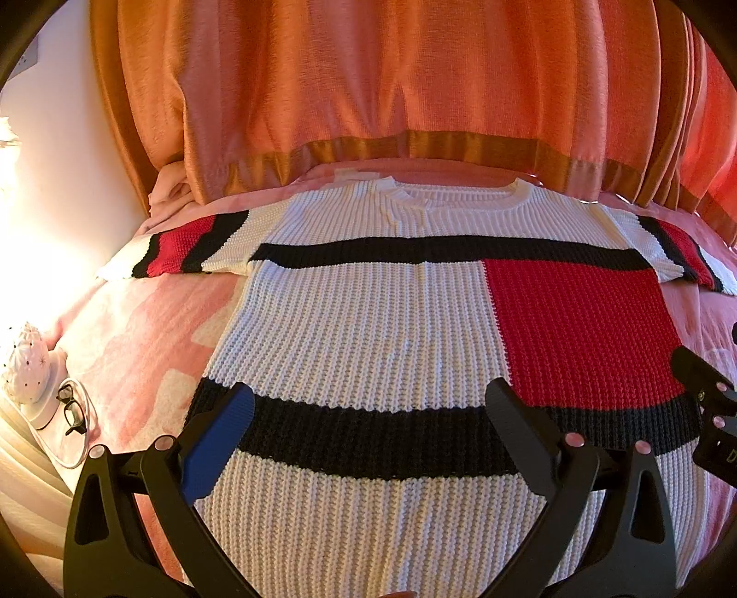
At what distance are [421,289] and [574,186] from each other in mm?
343

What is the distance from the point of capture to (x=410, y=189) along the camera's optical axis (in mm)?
383

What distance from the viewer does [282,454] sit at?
150 millimetres

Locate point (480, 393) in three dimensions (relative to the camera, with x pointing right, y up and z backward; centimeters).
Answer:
(7.3, -5.9, -16.6)

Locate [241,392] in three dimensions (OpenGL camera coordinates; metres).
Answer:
(-0.048, -0.035, -0.098)

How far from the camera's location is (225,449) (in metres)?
0.080

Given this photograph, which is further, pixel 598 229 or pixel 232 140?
pixel 232 140

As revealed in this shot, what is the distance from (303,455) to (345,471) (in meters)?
0.027

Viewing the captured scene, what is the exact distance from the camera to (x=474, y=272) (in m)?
0.247

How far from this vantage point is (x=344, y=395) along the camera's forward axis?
17.8cm

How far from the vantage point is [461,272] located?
0.818 feet

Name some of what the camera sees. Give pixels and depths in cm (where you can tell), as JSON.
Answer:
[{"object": "knit sweater", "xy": [368, 330], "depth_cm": 21.3}, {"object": "white cable", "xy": [69, 464]}, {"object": "pink bed", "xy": [138, 330], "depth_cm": 25.2}, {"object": "white bedside lamp", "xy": [32, 363]}]

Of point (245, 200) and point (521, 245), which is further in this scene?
point (245, 200)

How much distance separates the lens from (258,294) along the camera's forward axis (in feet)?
0.808

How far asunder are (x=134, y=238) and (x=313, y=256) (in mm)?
434

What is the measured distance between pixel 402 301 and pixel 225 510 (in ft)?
0.669

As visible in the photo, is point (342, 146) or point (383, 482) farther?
point (342, 146)

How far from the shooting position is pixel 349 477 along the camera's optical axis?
139mm
